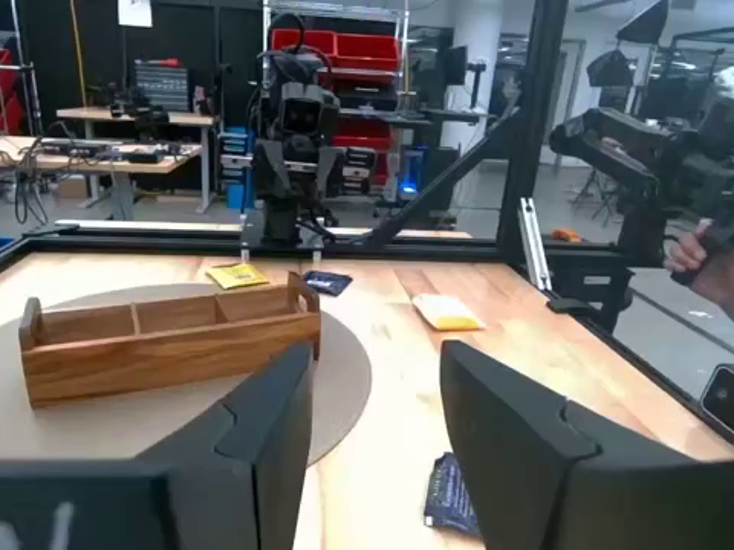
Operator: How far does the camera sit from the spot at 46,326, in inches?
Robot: About 16 in.
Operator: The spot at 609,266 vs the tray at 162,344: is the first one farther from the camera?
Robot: Yes.
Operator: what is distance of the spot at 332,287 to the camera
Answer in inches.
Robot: About 25 in.
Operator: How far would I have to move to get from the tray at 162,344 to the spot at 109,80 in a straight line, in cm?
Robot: About 436 cm.
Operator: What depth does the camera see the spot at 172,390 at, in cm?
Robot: About 40 cm.
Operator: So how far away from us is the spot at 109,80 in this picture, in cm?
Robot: About 393 cm.
